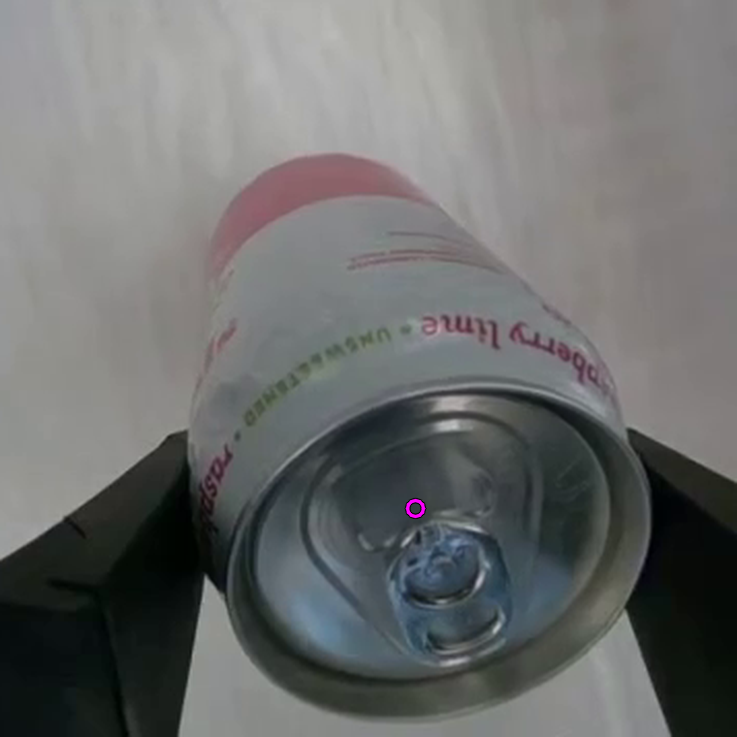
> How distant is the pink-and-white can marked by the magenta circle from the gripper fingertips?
around 2.6 centimeters
